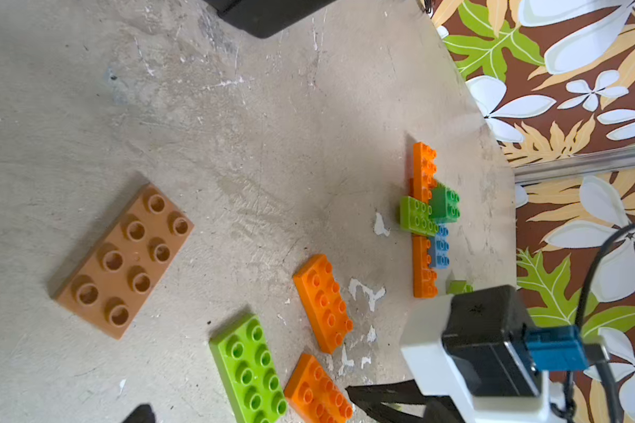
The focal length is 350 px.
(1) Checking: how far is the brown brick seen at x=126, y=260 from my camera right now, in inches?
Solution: 6.4 in.
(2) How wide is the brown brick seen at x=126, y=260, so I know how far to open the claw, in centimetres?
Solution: 3.1 cm.
